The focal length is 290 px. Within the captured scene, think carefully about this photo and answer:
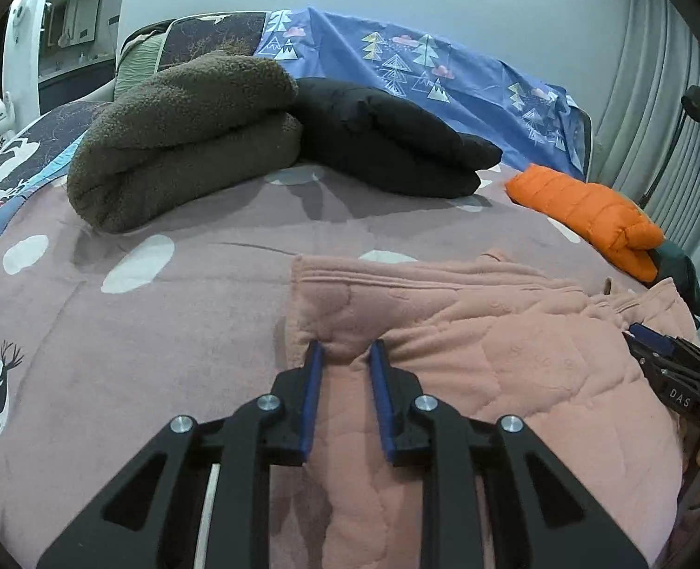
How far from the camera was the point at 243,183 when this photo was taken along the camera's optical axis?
0.877ft

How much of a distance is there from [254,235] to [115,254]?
132 mm

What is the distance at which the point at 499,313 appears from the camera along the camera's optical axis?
13.9 centimetres

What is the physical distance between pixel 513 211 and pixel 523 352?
294 mm

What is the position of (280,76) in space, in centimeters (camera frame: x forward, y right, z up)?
(20.3, -6.1, 18.7)

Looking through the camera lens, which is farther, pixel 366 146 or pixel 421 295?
pixel 366 146

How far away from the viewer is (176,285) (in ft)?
0.534

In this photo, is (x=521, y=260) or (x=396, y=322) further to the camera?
(x=521, y=260)

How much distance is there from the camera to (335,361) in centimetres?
12.4

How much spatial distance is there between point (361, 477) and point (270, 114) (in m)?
0.304

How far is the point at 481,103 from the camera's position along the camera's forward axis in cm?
83.0

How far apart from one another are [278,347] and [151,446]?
93 millimetres

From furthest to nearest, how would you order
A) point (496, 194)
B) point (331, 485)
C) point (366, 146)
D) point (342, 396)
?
1. point (496, 194)
2. point (366, 146)
3. point (342, 396)
4. point (331, 485)

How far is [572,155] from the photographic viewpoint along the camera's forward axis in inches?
34.44

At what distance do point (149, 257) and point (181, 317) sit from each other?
79mm

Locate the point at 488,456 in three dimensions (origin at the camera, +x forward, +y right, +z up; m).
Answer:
(0.063, 0.039, -0.049)

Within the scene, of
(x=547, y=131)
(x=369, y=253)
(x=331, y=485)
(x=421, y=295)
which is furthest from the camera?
(x=547, y=131)

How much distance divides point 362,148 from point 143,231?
21.7 centimetres

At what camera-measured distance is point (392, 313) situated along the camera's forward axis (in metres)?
0.128

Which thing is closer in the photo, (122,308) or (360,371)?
(360,371)

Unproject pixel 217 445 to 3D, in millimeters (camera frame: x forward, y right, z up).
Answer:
(62, -35, -43)

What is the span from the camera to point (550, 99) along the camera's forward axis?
78.4cm

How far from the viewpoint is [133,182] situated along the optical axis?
0.197 metres
